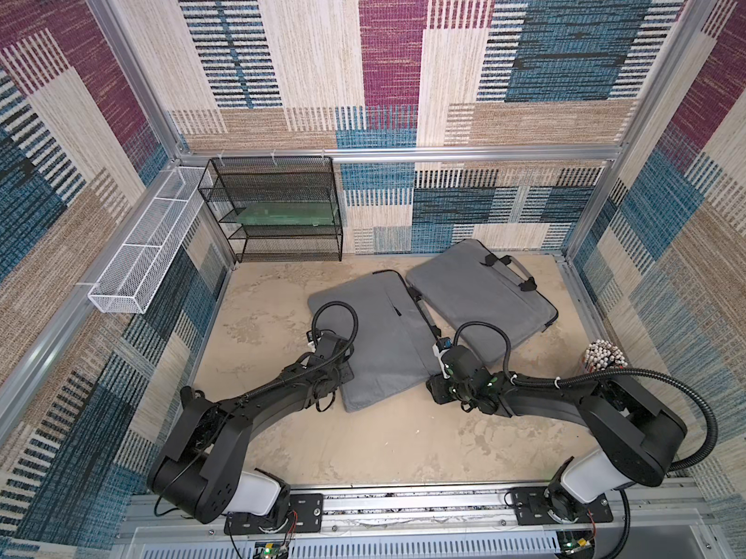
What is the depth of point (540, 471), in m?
0.80
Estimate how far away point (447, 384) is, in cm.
82.1
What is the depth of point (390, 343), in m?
0.98
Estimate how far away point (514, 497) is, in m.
0.76
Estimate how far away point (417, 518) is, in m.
0.75
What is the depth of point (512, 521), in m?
0.75
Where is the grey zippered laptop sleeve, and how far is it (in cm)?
(395, 350), 96.2 cm
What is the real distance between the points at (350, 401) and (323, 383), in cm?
23.3
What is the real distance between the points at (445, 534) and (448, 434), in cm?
20.0
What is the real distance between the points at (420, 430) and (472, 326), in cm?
28.5
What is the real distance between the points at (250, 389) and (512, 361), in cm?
71.9
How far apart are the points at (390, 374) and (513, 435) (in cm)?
33.1
